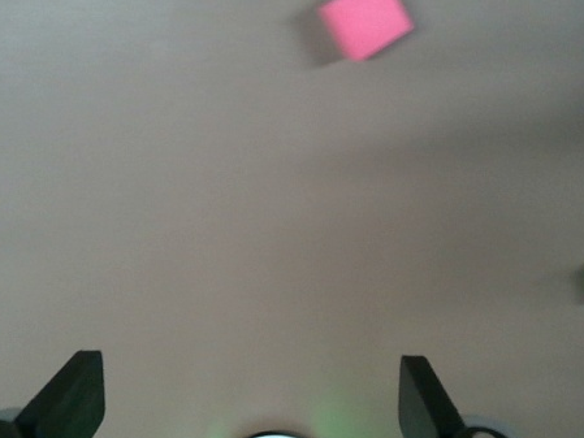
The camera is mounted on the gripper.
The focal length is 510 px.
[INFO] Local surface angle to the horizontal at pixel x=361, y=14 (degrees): 1
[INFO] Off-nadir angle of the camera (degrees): 22
